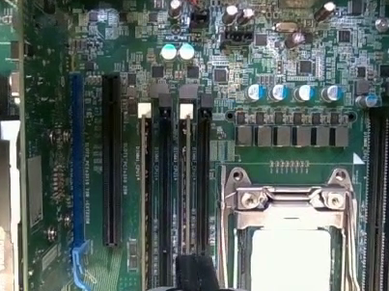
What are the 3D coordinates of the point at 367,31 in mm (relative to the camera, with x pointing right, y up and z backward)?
(93, 62, -212)

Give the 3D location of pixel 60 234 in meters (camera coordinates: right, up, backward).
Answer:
(-0.061, -0.041, -0.169)

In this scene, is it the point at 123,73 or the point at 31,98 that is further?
the point at 123,73

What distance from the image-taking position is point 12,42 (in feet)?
0.440

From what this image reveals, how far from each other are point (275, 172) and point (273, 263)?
0.159 feet

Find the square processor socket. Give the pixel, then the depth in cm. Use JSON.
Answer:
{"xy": [292, 244], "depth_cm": 20.6}

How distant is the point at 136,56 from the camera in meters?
0.202

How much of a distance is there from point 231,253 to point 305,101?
0.299ft

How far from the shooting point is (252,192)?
0.205 meters

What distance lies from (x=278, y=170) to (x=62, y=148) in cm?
11.3

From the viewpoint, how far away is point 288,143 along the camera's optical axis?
20.4 centimetres

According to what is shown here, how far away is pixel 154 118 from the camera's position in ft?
0.644

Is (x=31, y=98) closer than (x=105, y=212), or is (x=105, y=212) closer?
(x=31, y=98)

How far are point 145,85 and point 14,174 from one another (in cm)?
9.2

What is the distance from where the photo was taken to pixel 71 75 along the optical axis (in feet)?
0.633

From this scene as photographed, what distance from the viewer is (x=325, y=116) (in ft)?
0.692

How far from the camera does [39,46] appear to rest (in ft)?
0.471

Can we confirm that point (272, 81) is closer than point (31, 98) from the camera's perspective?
No
